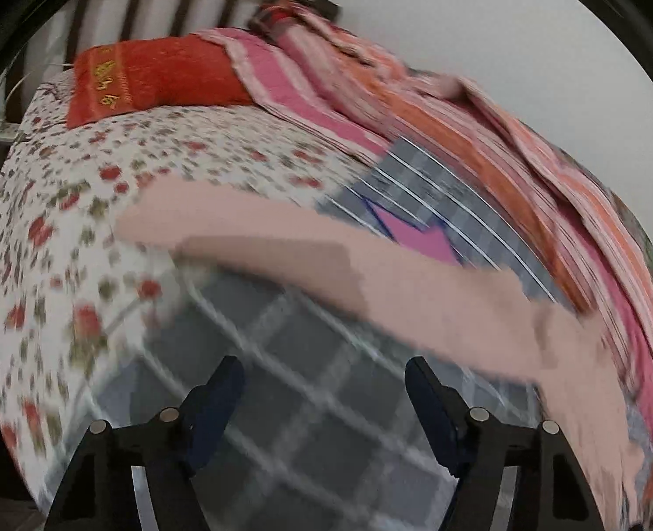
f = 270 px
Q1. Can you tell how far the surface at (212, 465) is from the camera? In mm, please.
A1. 74 mm

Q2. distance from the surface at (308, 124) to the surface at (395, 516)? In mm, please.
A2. 450 mm

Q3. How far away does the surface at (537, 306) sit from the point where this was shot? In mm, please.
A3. 266 mm

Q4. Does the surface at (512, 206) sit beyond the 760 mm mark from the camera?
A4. no

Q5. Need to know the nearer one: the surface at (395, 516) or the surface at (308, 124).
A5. the surface at (395, 516)

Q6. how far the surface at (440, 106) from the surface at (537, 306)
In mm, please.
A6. 343 mm

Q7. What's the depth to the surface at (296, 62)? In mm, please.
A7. 421 mm

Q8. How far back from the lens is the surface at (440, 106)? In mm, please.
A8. 370 mm

